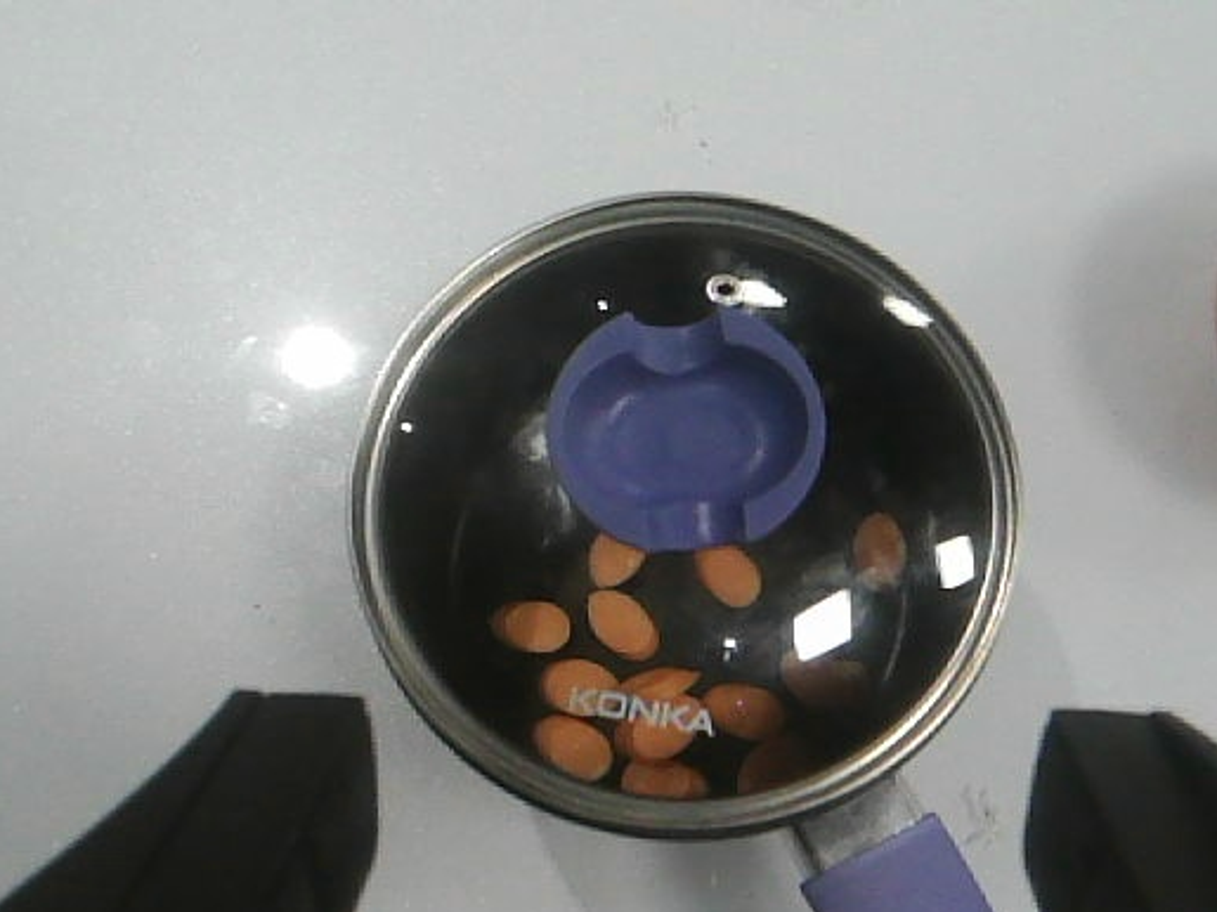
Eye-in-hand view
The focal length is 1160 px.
* **the lid @ [684, 502] width:** 0.168 m
* **sensor-to-lid @ [684, 502] distance:** 0.251 m
